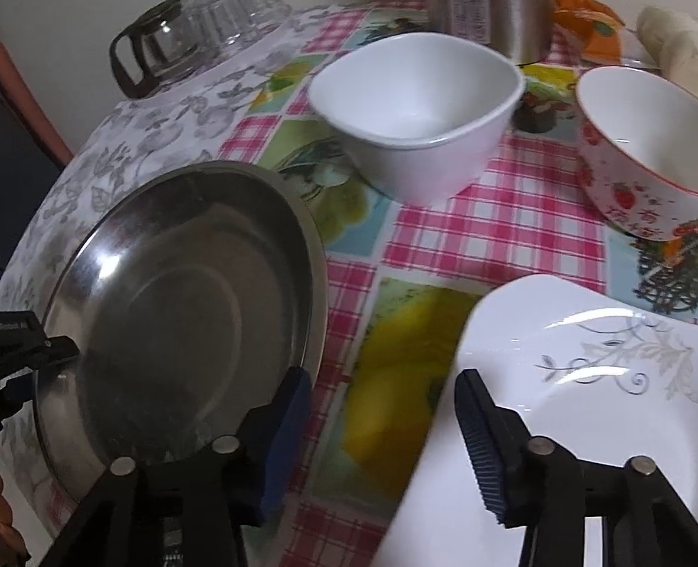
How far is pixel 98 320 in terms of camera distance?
0.226 meters

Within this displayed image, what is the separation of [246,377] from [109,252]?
160 millimetres

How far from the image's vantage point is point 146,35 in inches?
13.31

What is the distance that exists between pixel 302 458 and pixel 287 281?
3.57 inches

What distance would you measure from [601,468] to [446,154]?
0.463ft

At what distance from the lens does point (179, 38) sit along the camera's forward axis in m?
0.370

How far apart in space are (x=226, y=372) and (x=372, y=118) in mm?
183

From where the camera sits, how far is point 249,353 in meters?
0.183

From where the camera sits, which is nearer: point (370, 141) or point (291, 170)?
point (370, 141)

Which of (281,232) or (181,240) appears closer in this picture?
(281,232)

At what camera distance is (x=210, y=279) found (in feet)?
0.702

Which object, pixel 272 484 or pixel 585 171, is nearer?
pixel 272 484

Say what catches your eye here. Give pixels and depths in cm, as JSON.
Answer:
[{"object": "strawberry bowl", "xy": [655, 159], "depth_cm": 17.3}, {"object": "white square plate", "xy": [580, 395], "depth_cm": 13.0}, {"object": "steel plate", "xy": [184, 313], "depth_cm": 20.8}, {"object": "pink check cloth", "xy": [491, 219], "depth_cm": 19.1}, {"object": "white bowl", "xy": [420, 112], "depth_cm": 23.5}]

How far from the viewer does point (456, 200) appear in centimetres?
20.3

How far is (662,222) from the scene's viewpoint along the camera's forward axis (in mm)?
129

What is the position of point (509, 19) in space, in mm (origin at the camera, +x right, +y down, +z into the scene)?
(129, -223, 222)

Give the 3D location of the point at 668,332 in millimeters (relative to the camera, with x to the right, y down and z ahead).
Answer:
(141, 23, 114)

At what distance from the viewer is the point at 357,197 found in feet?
0.718
